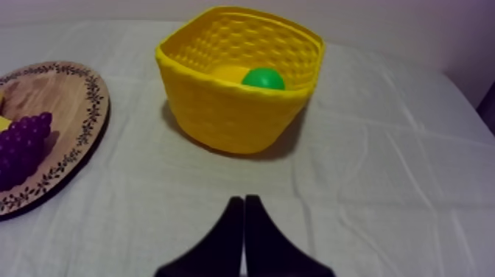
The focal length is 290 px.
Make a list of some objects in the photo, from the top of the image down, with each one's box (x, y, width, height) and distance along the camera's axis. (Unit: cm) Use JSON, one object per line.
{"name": "yellow basket", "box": [155, 7, 169, 146], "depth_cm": 42.1}
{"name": "round wooden plate", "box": [0, 61, 109, 157], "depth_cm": 35.3}
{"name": "green ball", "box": [242, 68, 43, 22], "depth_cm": 38.1}
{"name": "purple grape bunch", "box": [0, 112, 52, 80], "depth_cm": 24.0}

